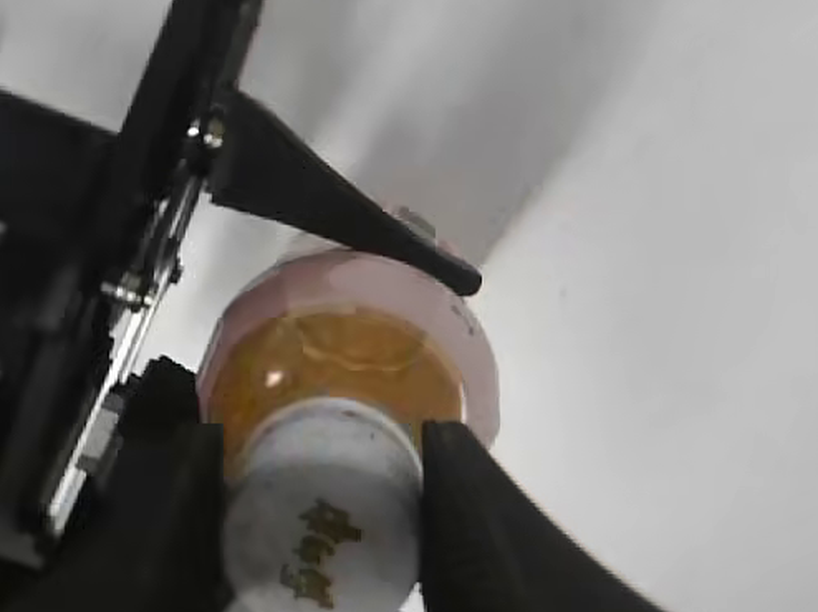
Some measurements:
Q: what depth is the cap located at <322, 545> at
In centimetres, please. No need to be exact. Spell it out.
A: ten centimetres
